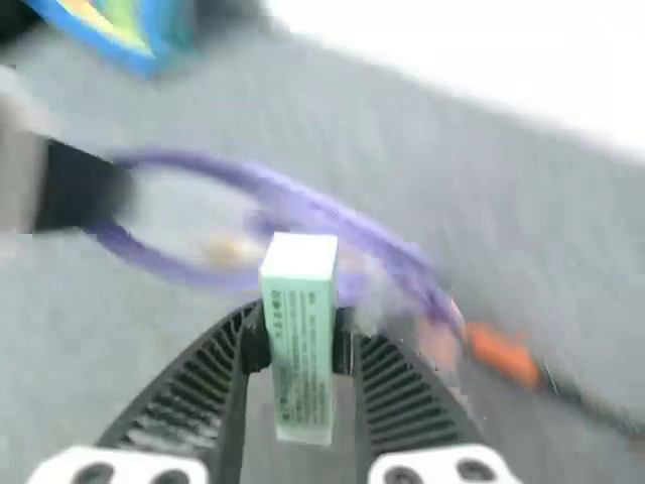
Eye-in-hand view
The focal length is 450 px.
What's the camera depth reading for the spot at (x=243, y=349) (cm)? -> 11.2 centimeters
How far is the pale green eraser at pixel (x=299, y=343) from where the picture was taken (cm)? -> 12.3 centimeters
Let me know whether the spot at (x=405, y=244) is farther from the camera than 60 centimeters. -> no
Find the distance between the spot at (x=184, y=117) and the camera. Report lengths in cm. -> 46.5 centimeters
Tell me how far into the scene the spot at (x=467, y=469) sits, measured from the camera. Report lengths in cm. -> 7.5 centimeters
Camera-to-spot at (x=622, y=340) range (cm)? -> 30.6 centimeters
